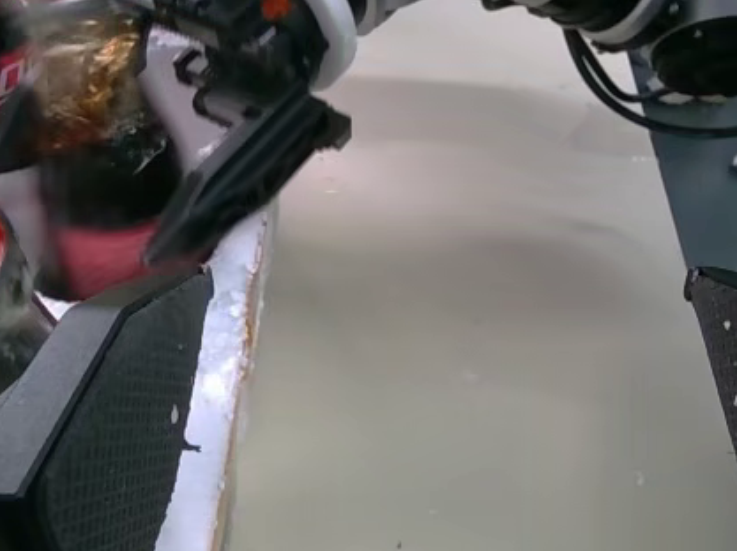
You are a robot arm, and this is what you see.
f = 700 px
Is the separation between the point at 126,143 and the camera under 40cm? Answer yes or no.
yes
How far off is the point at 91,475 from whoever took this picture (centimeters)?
6.7cm
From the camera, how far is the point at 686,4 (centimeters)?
31.1cm
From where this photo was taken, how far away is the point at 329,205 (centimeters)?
37.0cm
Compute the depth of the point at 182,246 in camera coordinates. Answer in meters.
0.208m
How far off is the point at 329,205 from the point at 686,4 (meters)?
0.200m
